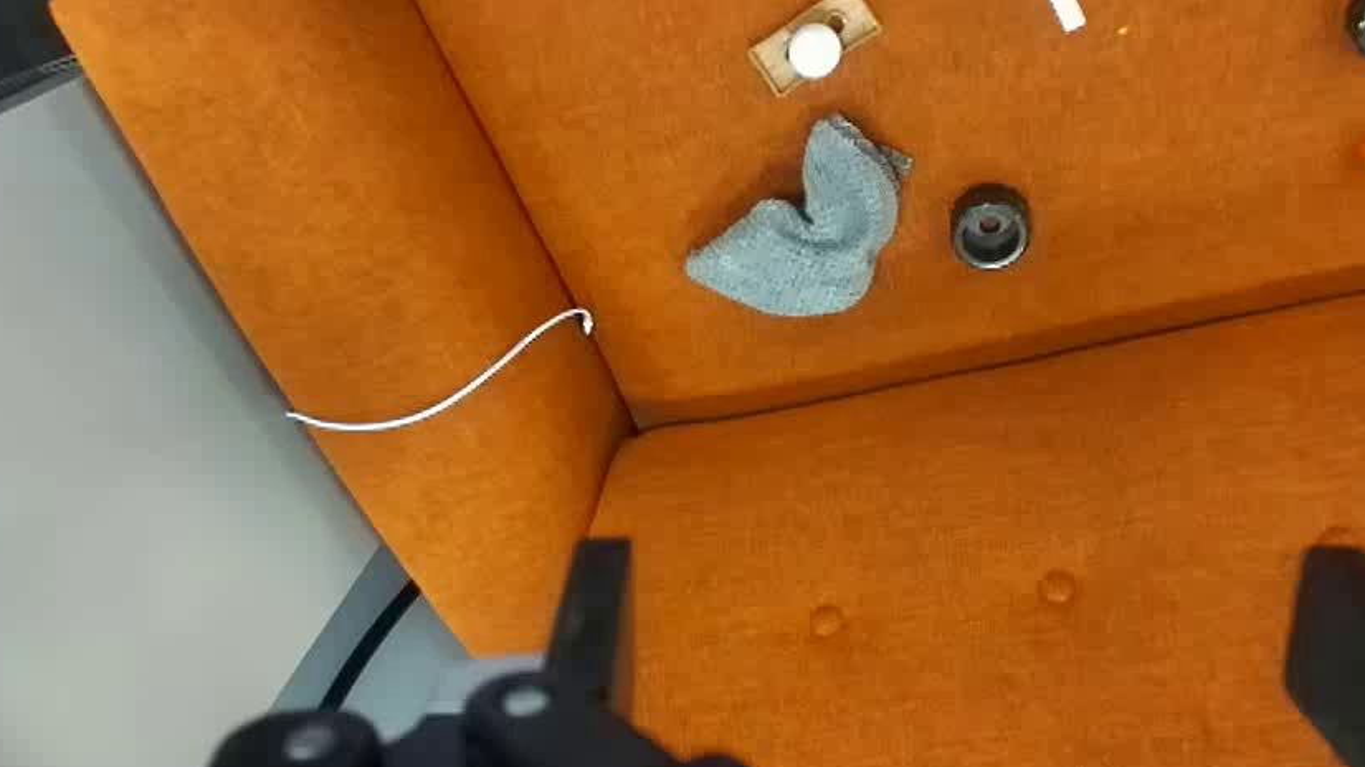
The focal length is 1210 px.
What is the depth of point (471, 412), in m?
1.01
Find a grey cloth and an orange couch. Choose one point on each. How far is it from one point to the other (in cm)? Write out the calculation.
Grey cloth: at (790, 258), depth ~ 92.8 cm
Orange couch: at (967, 495), depth ~ 92.8 cm
Gap across the image ~ 22.6 cm
Depth gap = 92.8 - 92.8 = 0.0 cm
Distance = sqrt(gap across the image**2 + depth gap**2) = sqrt(22.6**2 + 0.0**2) = 22.6 cm
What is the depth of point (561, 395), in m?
1.07
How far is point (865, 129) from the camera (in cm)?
93.4
